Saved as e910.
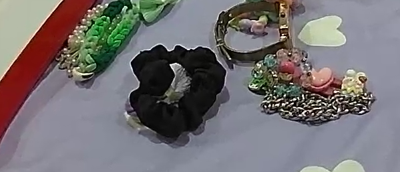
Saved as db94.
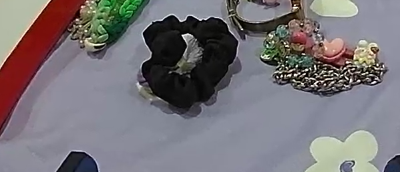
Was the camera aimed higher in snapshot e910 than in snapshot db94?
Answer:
yes
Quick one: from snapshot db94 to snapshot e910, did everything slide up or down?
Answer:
down
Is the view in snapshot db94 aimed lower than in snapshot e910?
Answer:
yes
